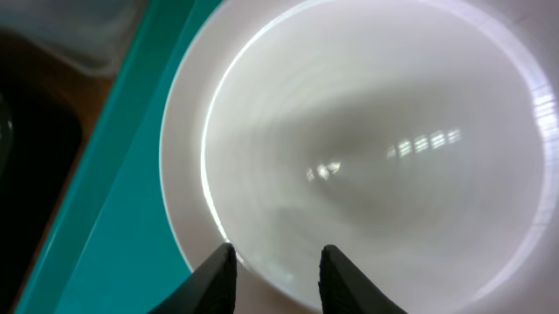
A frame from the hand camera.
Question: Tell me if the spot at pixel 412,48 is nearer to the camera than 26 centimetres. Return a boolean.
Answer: true

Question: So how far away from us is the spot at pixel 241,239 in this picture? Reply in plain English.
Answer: About 13.0 centimetres.

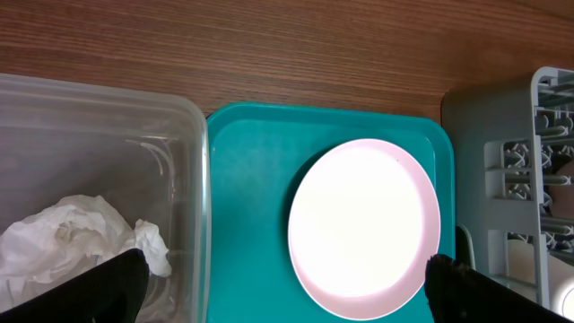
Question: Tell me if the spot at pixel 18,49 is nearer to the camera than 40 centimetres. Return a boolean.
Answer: true

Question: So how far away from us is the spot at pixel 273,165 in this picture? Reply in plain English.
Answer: About 29.6 centimetres.

